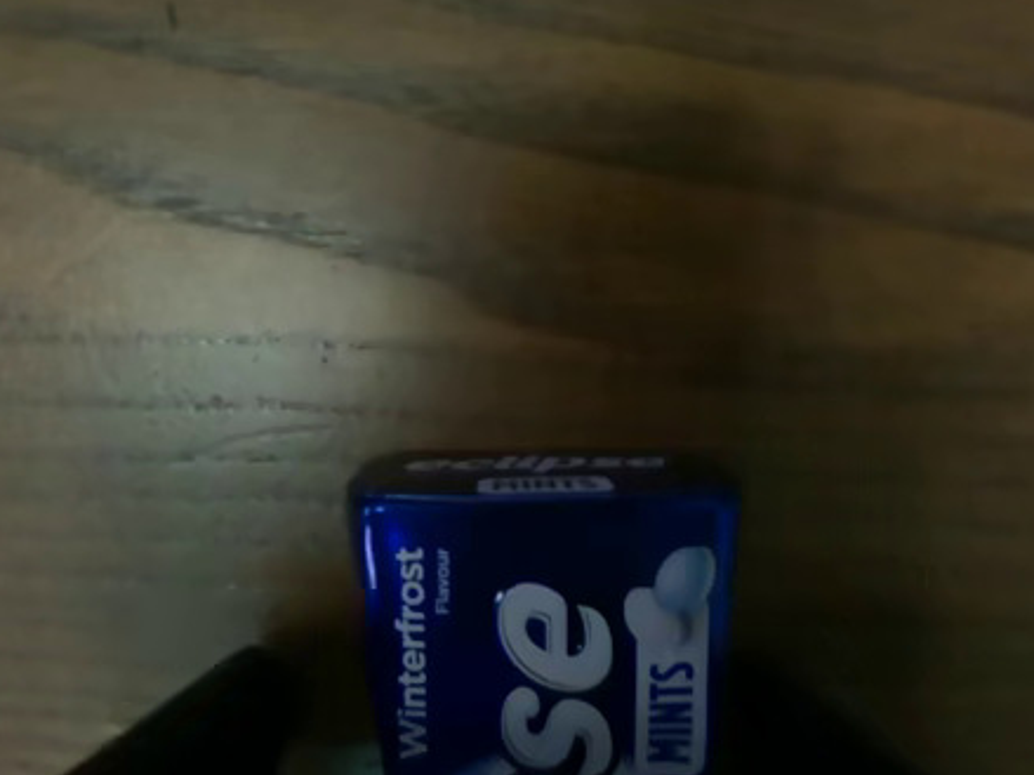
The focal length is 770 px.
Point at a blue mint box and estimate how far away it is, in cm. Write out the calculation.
Location: (554, 670)
Endpoints: (368, 643), (724, 643)
Apparent span = 724 - 368 = 356 px
True span ≈ 3.6 cm
Depth = focal length * true span / apparent span = 770 * 3.6 / 356 = 7.8 cm
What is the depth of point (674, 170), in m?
0.09
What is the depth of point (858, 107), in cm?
9.3
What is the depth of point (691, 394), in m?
0.10
